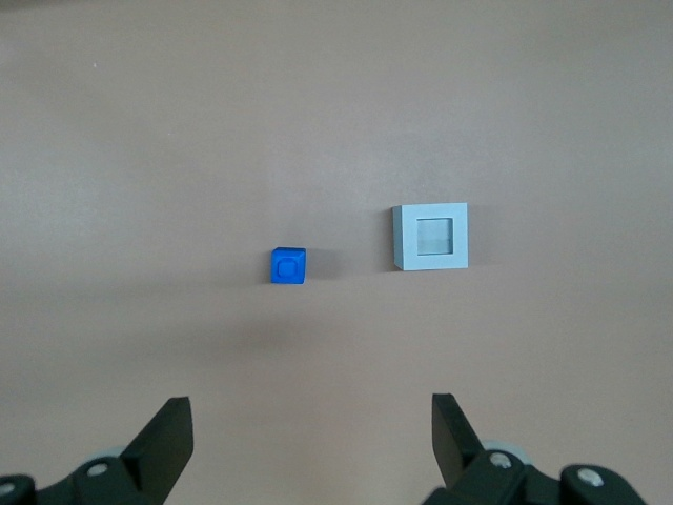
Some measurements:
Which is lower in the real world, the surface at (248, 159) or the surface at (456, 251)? the surface at (248, 159)
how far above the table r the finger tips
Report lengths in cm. 48.2 cm
